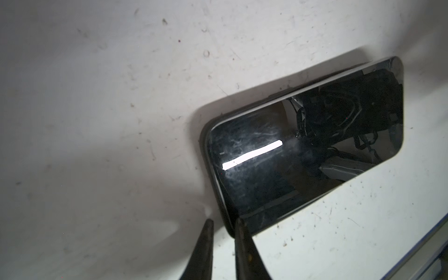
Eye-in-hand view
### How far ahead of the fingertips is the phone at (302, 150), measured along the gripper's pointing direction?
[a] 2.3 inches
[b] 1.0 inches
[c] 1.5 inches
b

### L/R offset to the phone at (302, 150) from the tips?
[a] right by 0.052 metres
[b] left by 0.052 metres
a

